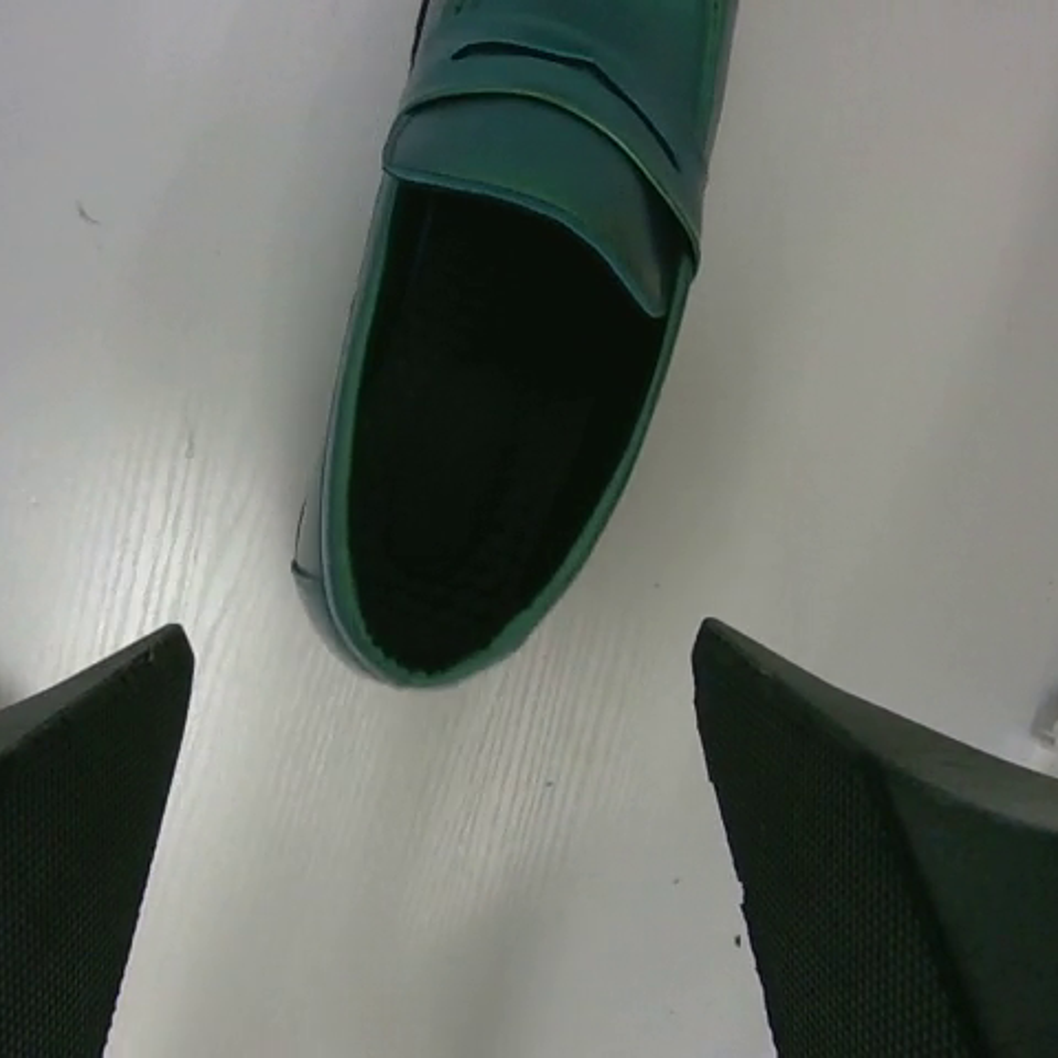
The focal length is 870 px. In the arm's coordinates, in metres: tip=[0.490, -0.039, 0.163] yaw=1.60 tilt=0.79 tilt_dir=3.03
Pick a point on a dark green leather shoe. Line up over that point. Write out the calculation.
Dark green leather shoe: at (455, 336)
Where the gripper would land: (382, 551)
Error right in the image: about 0.023 m
Error up in the image: about 0.067 m
Image right, in the arm's axes = (cos(yaw), sin(yaw)) = (cos(1.60), sin(1.60)) = (-0.029, 1.000)
Image up, in the arm's axes = (-sin(yaw), cos(yaw)) = (-1.000, -0.029)
Move = error right * image right + error up * image up = 0.023 * (-0.029, 1.000) + 0.067 * (-1.000, -0.029) = (-0.068, 0.021) m
New position = tip + move = (0.490, -0.039) + (-0.068, 0.021) = (0.422, -0.018) m
Distance to move = sqrt((-0.068)^2 + 0.021^2) = 0.071 m
Lined up to begin with (within 0.02 m)? 0.071 >= 0.02, so no
